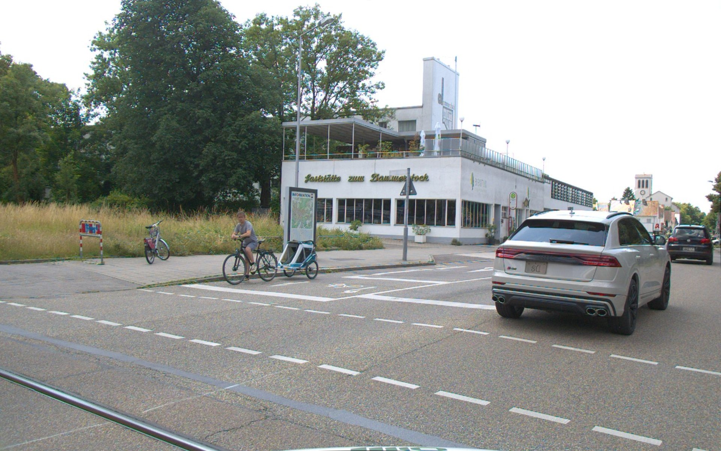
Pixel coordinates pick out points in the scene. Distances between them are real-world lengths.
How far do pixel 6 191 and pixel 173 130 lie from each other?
28014 millimetres

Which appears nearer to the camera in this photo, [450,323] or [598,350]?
[598,350]

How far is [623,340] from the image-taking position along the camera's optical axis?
813cm

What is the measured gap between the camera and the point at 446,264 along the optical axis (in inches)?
931

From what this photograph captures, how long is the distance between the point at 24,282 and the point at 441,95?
56146 millimetres

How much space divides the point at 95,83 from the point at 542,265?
2762 inches

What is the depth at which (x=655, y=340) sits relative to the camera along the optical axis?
327 inches

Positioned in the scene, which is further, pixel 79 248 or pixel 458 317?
pixel 79 248

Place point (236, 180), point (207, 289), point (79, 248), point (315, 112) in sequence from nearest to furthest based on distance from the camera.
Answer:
point (207, 289), point (79, 248), point (236, 180), point (315, 112)

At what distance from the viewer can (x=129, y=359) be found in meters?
6.45

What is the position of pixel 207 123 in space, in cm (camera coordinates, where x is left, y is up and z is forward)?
(1103, 649, 4213)

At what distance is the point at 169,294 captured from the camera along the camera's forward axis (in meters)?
12.5

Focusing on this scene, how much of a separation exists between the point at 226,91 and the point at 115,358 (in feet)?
121

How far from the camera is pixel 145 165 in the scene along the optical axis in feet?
146

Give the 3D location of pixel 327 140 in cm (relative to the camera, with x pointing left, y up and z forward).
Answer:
(301, 594, 4655)

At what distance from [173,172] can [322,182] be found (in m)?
11.1

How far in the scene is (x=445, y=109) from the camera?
218 ft

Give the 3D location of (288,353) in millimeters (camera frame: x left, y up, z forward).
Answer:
(883, -1421, 6896)

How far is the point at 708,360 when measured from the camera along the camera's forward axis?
7173 mm

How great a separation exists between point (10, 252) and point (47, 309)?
8.18 metres

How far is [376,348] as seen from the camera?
280 inches

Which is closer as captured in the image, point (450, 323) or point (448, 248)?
point (450, 323)

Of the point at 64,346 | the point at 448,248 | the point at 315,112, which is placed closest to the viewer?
the point at 64,346
